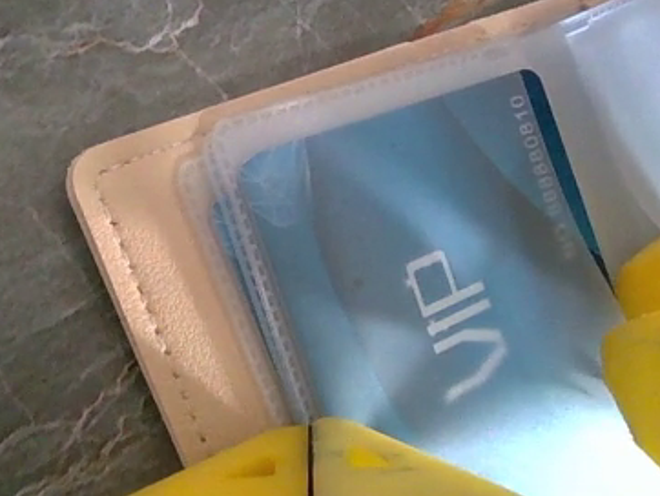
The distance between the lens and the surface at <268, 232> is 10.0 cm.
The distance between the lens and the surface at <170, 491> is 7.5 cm.
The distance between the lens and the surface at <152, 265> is 9.5 cm.
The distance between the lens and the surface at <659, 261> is 11.8 cm.
